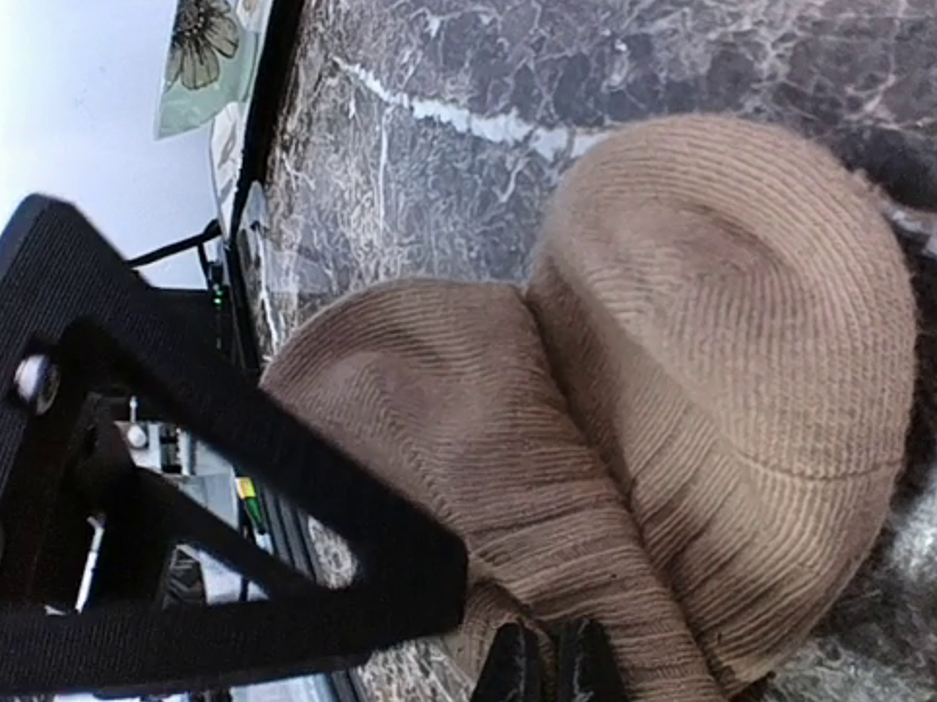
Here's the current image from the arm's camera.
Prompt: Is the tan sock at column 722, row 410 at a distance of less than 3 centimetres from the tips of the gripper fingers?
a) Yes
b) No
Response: b) No

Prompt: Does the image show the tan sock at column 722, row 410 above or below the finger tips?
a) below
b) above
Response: b) above

